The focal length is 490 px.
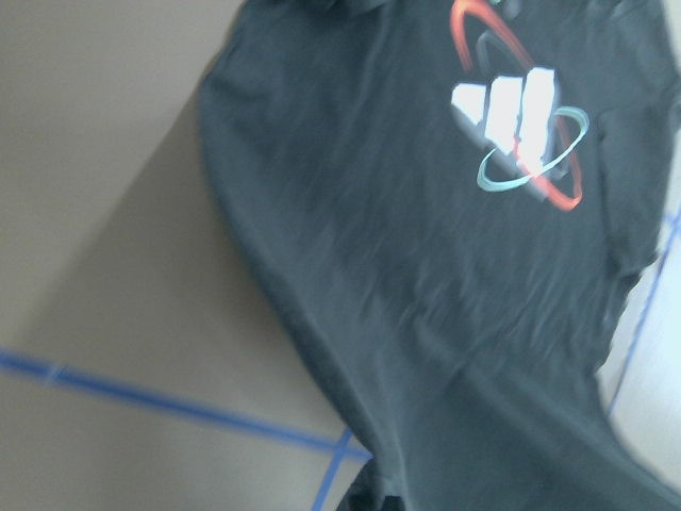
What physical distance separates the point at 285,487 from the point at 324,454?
40 mm

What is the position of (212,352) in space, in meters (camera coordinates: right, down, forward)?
(-0.093, 0.068, 0.359)

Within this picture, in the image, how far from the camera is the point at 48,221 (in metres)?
0.302

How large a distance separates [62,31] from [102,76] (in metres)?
0.032

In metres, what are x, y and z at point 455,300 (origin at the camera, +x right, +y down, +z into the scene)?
(0.103, 0.038, 0.443)

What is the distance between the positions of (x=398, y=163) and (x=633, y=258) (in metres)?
0.375

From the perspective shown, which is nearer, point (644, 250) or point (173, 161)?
point (173, 161)

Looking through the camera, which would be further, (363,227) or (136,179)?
(363,227)

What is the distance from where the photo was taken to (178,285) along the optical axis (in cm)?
34.4

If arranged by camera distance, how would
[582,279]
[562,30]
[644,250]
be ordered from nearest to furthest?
[562,30] < [582,279] < [644,250]

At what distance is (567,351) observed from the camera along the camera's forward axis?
542mm

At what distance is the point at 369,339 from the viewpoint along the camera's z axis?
15.59 inches

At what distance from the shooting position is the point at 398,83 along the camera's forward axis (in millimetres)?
400

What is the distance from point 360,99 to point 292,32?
6.9 cm

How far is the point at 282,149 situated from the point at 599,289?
421 millimetres

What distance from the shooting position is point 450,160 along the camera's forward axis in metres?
0.433

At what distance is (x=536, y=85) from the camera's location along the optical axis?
1.613 feet

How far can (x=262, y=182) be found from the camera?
35.3 cm

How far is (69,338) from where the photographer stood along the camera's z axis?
312 millimetres

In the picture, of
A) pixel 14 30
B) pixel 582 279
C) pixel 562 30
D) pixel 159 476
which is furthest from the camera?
pixel 582 279

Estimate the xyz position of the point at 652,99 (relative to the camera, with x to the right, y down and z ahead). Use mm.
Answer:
(391, -200, 619)

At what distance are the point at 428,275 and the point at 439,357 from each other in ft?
0.245

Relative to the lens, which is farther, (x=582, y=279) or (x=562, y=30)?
(x=582, y=279)
